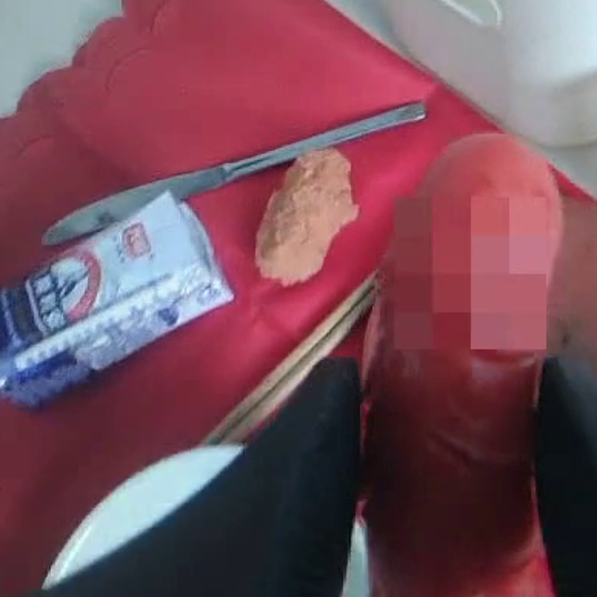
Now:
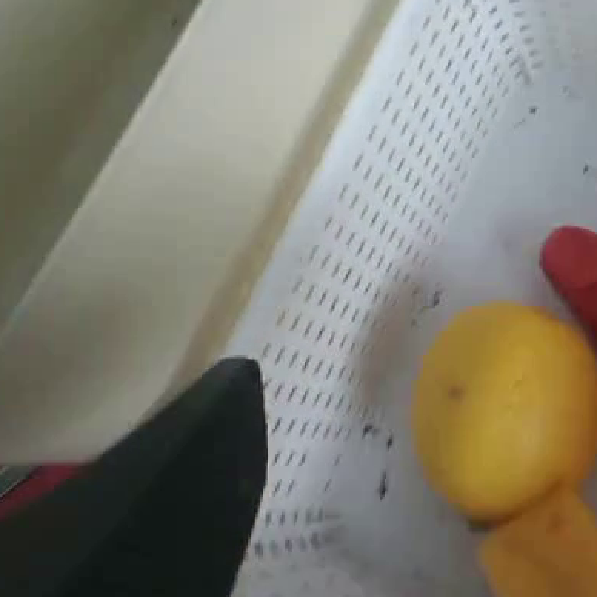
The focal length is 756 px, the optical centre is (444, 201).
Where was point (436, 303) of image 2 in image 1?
out of view
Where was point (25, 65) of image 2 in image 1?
out of view
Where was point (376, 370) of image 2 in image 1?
out of view
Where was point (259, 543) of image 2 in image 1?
out of view
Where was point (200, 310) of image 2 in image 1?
out of view
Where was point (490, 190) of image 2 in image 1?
out of view
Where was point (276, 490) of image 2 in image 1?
out of view
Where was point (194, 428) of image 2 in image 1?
on the gripper
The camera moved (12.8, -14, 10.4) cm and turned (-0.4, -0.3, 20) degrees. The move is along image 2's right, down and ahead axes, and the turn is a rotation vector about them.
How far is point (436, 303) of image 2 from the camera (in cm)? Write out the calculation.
Match in image 1: out of view, so can't triangulate
Depth by eye ≈ 27.5 cm
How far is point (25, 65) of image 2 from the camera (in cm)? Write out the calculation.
Match in image 1: out of view, so can't triangulate
Depth by eye ≈ 31.9 cm
